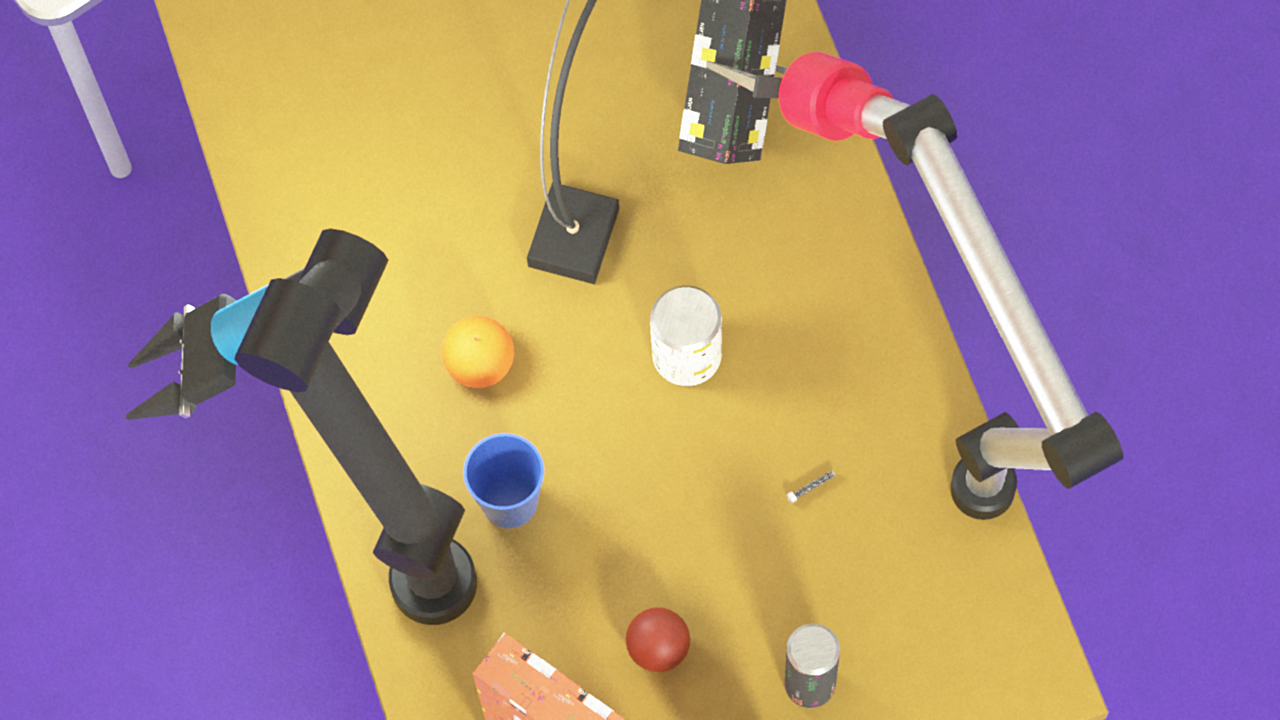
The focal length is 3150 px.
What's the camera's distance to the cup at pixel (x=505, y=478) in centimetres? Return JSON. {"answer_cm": 333}
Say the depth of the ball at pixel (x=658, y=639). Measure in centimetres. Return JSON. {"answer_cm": 320}
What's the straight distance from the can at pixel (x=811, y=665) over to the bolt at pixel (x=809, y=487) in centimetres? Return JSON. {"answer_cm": 26}
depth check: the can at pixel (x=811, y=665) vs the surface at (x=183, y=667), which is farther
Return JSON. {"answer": "surface at (x=183, y=667)"}
